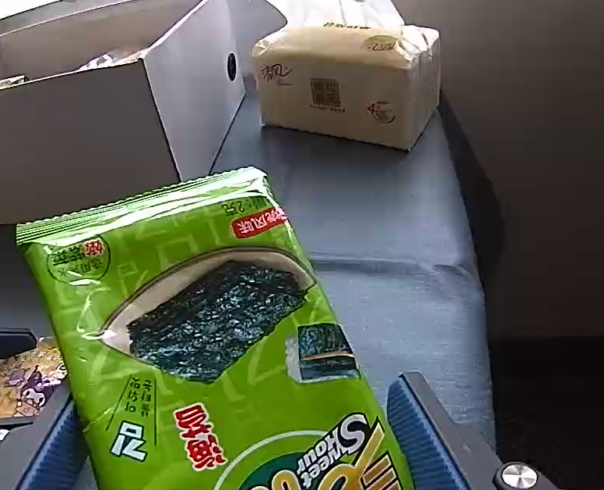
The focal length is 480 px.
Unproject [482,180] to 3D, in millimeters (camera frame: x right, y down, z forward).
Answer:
(229, -81, 575)

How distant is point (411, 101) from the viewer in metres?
0.34

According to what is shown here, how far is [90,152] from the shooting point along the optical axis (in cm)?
29.4

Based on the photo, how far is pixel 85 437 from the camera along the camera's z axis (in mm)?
92

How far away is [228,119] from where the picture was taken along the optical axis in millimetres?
414

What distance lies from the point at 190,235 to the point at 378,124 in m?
0.27

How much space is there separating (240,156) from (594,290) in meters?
0.62

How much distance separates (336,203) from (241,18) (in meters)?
0.28

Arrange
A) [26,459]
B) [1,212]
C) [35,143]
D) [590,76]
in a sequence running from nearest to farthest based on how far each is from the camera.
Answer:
1. [26,459]
2. [35,143]
3. [1,212]
4. [590,76]

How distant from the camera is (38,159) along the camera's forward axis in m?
0.30

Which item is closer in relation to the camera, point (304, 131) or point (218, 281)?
point (218, 281)

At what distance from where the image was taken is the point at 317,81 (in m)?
0.36

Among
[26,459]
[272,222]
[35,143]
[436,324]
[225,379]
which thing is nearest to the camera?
[26,459]

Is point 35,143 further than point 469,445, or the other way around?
point 35,143

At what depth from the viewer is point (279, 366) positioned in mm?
111

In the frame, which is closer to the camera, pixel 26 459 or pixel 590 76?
pixel 26 459

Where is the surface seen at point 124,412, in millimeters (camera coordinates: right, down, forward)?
(-38, 37, 96)

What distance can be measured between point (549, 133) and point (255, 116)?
0.35 m

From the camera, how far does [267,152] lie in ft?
1.26

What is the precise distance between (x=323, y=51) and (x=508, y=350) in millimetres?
678

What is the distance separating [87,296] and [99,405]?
28mm

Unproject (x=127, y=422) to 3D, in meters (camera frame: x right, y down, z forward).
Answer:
(-0.037, 0.039, 0.095)

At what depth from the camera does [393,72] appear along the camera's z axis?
0.32m
